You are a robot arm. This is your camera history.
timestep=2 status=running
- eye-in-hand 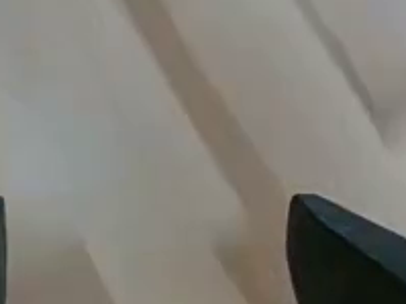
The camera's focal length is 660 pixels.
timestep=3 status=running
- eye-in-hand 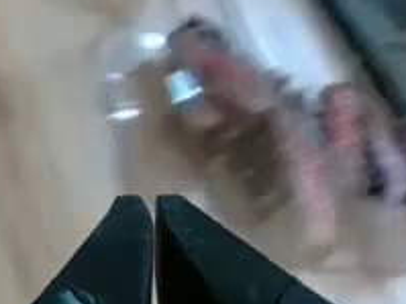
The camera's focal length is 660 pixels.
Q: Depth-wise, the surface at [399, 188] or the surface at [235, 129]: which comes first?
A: surface at [235, 129]
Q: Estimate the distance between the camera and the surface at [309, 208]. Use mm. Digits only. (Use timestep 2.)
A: 104
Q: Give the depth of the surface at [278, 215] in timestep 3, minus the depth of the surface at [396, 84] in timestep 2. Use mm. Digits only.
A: 168
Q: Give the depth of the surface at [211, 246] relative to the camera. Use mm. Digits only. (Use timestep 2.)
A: 187
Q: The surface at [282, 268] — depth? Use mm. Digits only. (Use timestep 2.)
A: 189
